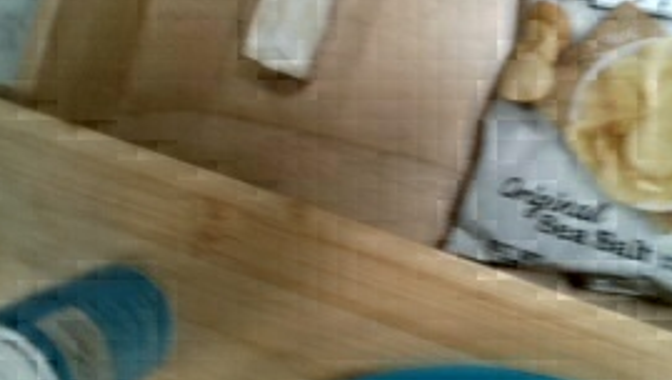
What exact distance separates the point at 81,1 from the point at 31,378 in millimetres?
167

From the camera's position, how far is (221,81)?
14.77 inches

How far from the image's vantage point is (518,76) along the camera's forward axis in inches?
13.14

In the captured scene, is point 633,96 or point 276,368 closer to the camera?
point 276,368

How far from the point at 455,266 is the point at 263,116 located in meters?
0.147

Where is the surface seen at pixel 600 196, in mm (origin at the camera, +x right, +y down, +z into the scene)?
(110, 3, 317)

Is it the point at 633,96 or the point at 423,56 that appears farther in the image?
the point at 423,56

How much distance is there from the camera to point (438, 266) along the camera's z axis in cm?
26.6

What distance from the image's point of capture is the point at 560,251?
32.3cm

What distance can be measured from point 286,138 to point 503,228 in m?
0.113

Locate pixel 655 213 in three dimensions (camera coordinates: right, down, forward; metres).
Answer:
(0.131, 0.010, 0.312)

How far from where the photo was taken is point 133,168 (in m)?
0.278

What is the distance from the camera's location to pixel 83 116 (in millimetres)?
348

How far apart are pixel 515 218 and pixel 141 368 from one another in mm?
166

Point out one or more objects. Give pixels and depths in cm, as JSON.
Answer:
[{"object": "grey printed chip bag", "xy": [630, 96], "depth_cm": 31.2}, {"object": "pale cream-white butter stick", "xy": [293, 13], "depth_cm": 33.7}]

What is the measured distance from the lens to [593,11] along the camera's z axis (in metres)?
0.318

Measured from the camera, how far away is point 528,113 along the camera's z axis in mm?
334

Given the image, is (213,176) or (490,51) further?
(490,51)
